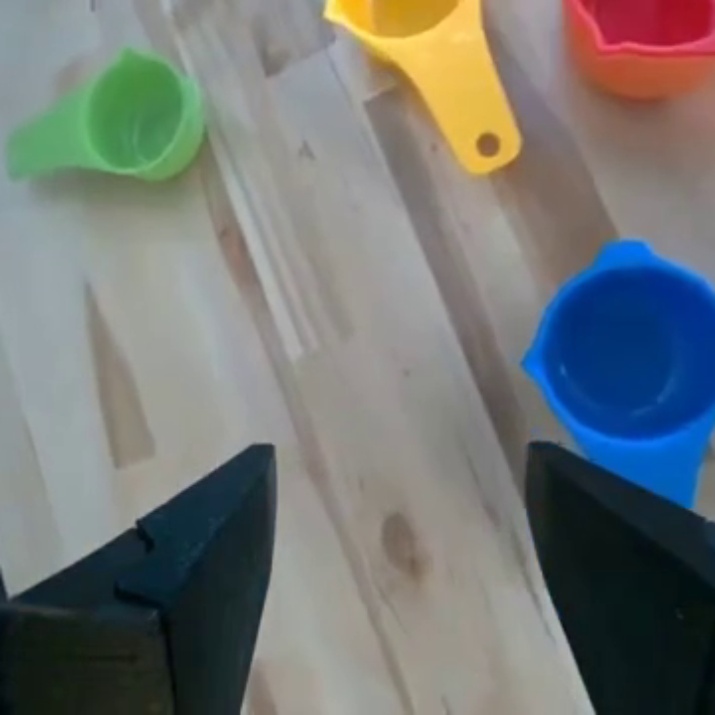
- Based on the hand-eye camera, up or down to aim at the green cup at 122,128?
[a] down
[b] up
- b
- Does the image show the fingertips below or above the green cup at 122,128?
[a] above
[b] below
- b
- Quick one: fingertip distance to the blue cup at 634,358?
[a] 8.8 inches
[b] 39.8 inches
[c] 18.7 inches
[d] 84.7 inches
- a
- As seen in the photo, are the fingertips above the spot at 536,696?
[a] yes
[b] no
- a
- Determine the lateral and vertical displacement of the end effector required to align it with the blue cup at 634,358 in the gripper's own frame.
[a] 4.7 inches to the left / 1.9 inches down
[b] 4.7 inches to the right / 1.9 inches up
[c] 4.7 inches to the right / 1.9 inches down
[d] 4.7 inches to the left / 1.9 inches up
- c
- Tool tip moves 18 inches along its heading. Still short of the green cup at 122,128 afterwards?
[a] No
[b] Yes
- a
